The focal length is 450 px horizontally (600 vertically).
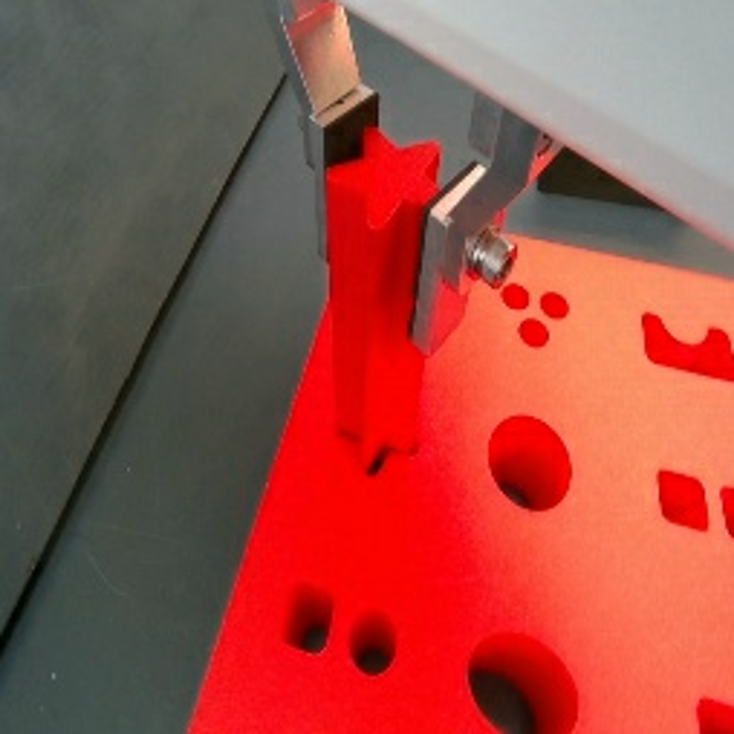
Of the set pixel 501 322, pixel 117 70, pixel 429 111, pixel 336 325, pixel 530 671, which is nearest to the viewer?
pixel 336 325

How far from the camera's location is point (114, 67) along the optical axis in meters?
0.308

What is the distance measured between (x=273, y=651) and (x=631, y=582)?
0.447 feet

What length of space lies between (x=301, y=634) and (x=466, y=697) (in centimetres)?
6.9

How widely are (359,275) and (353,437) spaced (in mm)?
86

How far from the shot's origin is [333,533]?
0.601 ft

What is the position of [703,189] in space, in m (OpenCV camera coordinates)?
(0.045, -0.018, 0.062)

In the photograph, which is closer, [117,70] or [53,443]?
[53,443]

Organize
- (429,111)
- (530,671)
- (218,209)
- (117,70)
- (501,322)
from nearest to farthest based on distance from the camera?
(530,671) → (501,322) → (117,70) → (218,209) → (429,111)

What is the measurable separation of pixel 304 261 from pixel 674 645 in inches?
10.36

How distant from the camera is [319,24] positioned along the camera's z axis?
11.9cm

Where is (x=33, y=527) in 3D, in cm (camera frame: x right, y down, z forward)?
(-16.9, 6.1, 22.3)

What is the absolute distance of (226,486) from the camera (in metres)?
0.247

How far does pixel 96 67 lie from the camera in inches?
11.74

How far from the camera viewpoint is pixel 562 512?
0.611ft

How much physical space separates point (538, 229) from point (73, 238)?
317 mm

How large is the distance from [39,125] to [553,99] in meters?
0.306

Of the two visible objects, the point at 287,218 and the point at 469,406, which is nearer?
the point at 469,406

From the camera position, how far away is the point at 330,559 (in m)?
0.178

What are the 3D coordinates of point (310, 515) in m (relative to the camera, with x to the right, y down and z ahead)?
(-0.023, 0.046, 0.187)

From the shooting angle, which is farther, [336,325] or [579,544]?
[579,544]

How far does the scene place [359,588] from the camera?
17.3cm

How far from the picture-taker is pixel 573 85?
6.7 cm
